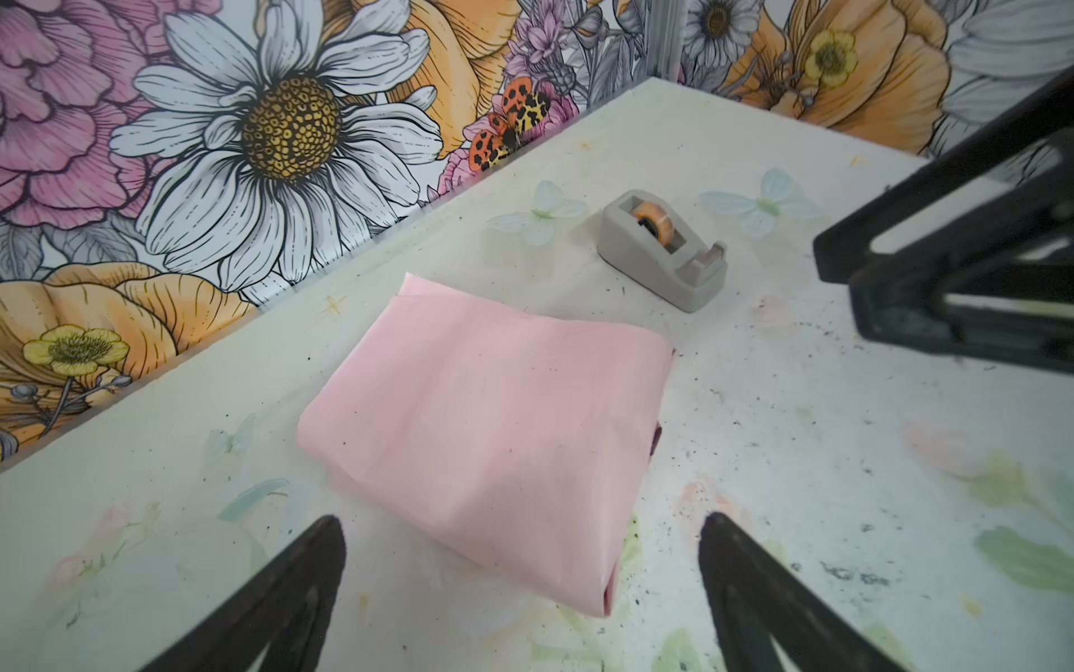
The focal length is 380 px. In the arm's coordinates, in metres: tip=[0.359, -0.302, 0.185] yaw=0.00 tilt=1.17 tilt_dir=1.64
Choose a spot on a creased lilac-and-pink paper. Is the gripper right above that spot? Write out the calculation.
Creased lilac-and-pink paper: pixel (483, 418)
Spot straight below the gripper: (554, 593)
Gap right in the image ≈ -0.037 m
Gap up in the image ≈ 0.080 m
Image right, in the arm's axes = (cos(yaw), sin(yaw)) = (cos(0.00), sin(0.00)) = (1.000, 0.000)
Image up, in the arm's axes = (-sin(yaw), cos(yaw)) = (0.000, 1.000)
Move = gap right × image right + gap up × image up = -0.037 × (1.000, 0.000) + 0.080 × (0.000, 1.000) = (-0.037, 0.080) m
Target = tip + move = (0.359, -0.302) + (-0.037, 0.080) = (0.322, -0.222) m
Length of the move = √((-0.037)² + 0.080²) = 0.088 m
Lined up (within 0.02 m)? 0.088 ≥ 0.02, so no
